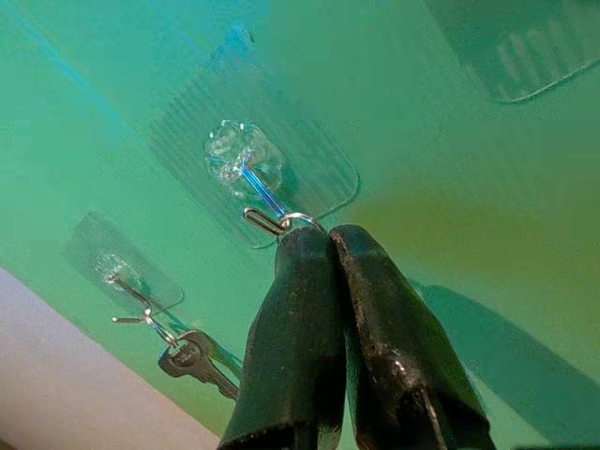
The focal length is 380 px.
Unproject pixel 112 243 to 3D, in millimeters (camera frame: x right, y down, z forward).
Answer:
(-87, 11, 176)

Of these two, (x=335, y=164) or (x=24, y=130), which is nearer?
(x=335, y=164)

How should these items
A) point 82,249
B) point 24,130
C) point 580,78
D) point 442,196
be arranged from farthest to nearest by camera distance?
1. point 82,249
2. point 24,130
3. point 442,196
4. point 580,78

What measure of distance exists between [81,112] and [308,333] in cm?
11.9

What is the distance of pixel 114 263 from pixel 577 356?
7.62 inches

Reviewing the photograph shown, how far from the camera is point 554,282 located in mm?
109

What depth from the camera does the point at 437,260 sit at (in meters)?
0.117

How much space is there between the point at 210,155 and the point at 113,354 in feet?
0.706

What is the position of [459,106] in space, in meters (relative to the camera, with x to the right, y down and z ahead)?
(0.038, -0.028, 0.091)

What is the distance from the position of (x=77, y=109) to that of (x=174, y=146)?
3.9 cm

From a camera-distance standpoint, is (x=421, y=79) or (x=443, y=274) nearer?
(x=421, y=79)

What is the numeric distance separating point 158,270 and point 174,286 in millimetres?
11

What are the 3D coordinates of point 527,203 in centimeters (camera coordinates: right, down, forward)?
(5.9, -0.4, 9.9)

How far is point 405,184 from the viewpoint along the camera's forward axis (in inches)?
4.20

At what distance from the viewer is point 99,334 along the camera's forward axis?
254mm

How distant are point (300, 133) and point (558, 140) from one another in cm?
6.4

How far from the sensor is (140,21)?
0.105 metres

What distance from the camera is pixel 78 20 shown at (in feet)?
0.366

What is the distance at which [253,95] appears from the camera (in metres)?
0.107

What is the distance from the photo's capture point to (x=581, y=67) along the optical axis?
0.262 feet

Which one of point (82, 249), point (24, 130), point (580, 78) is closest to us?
point (580, 78)

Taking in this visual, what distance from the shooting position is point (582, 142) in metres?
0.088

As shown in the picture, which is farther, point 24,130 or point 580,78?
point 24,130
